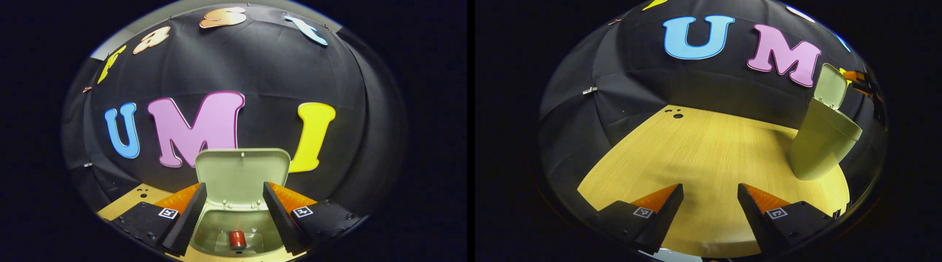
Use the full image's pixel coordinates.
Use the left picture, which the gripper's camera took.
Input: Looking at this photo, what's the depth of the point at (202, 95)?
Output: 12.8 inches
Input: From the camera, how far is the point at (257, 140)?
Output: 14.2 inches
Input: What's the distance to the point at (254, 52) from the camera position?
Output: 10.5 inches
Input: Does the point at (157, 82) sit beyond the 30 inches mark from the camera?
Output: no
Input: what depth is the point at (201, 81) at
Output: 12.3 inches
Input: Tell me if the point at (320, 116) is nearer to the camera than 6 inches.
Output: no
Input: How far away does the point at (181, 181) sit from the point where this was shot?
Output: 18.6 inches
